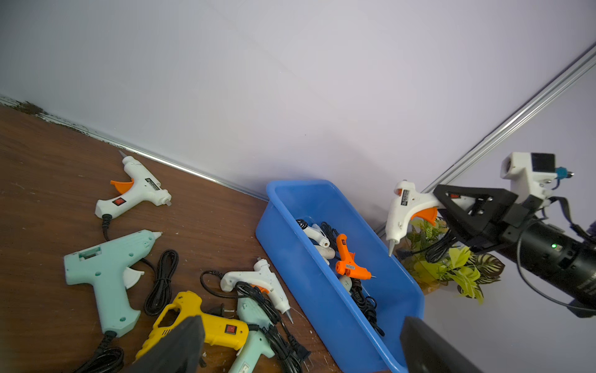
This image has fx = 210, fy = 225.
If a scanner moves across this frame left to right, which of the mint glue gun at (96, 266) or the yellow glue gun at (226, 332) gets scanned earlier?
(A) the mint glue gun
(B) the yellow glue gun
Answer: (A) the mint glue gun
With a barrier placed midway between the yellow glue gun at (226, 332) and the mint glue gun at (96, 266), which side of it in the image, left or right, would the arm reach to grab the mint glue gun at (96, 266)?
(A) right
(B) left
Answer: (B) left
